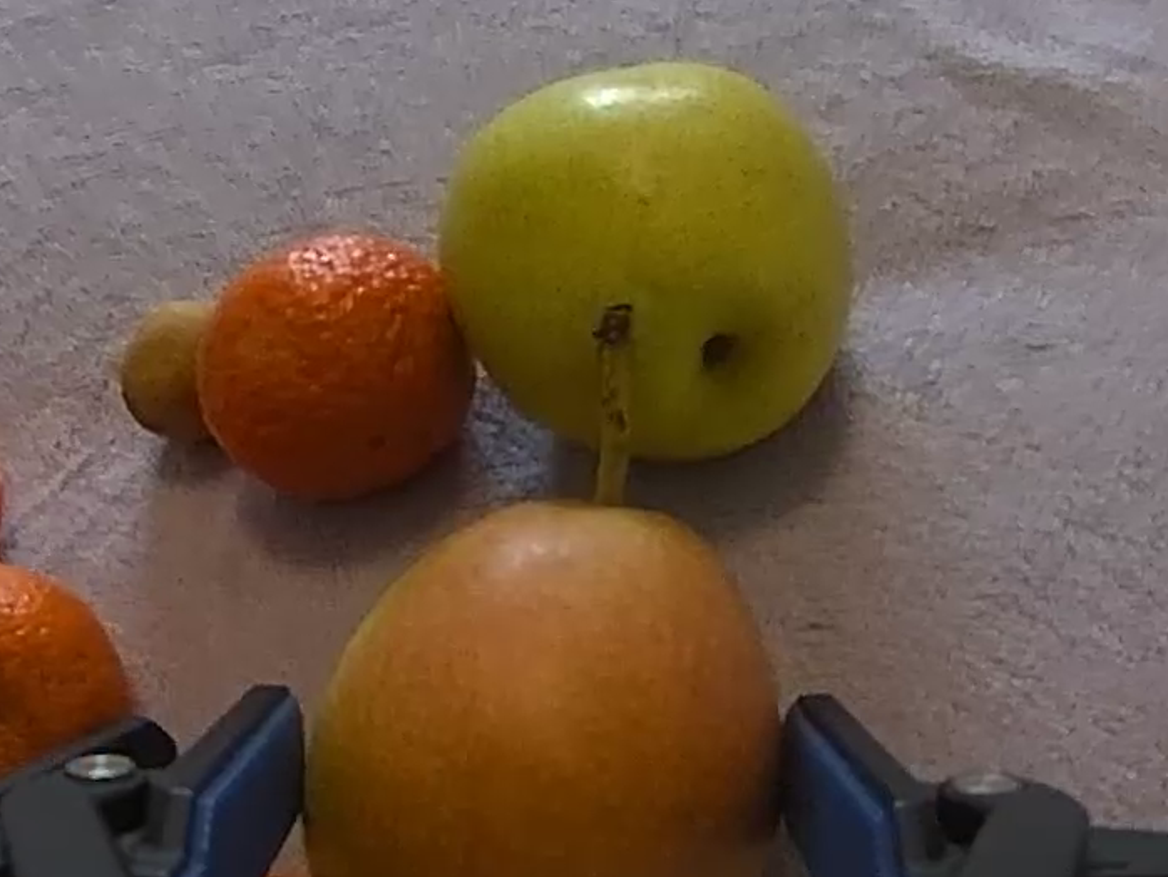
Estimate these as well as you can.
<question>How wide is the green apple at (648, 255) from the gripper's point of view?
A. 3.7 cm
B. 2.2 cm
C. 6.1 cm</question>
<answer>C</answer>
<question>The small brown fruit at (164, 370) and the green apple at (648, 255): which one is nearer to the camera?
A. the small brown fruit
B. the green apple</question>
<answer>B</answer>
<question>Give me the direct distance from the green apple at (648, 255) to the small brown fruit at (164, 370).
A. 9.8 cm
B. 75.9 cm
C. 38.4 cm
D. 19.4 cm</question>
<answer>A</answer>
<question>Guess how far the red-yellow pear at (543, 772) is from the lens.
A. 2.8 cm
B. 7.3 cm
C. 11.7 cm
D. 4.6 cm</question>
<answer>C</answer>
